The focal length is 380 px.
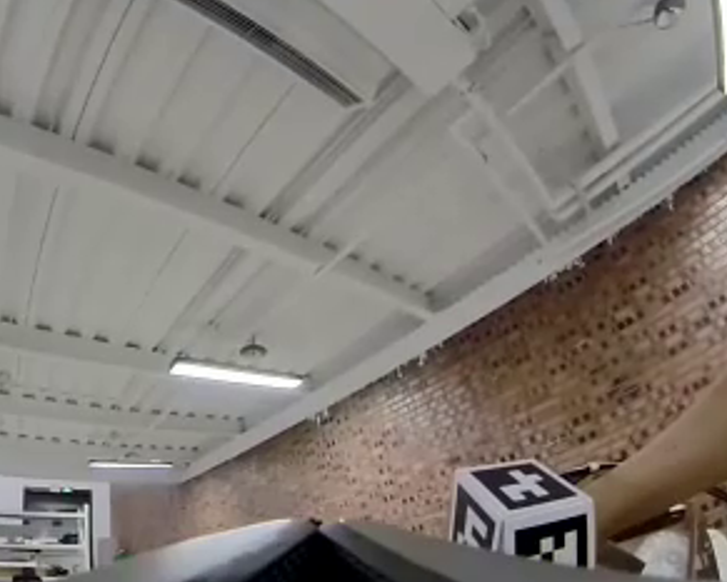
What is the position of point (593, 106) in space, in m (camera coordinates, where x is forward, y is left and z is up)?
(1.788, -1.194, 0.955)

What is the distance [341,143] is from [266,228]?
0.609m

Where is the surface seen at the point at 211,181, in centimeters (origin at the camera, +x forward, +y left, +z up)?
(177.3, 74.3, 57.0)

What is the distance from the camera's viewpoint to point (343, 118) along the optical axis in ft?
5.665

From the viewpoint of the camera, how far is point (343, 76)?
49.13 inches

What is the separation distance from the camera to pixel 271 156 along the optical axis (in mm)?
1775

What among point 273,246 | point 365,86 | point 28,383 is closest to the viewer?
point 365,86

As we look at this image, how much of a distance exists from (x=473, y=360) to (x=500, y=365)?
0.224 meters

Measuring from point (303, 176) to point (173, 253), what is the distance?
88.8 cm

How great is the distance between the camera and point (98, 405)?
309.0 cm

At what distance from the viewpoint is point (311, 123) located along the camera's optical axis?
1.699 metres

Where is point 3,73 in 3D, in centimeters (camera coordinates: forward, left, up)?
(98.1, 133.6, 92.4)

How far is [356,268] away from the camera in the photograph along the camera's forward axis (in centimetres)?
258.3

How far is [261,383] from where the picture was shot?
2.759m

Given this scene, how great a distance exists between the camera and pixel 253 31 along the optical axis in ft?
3.548

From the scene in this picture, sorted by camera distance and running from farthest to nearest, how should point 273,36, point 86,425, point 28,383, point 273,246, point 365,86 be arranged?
point 86,425
point 28,383
point 273,246
point 365,86
point 273,36

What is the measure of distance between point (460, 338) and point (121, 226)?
252.3cm

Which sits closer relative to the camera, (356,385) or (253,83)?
(253,83)

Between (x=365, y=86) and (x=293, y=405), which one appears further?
(x=293, y=405)

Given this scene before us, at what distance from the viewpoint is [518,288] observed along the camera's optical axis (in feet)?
9.150

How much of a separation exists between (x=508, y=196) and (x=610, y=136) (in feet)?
2.541

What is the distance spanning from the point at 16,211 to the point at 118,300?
92.1 cm

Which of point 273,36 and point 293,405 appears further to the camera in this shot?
point 293,405
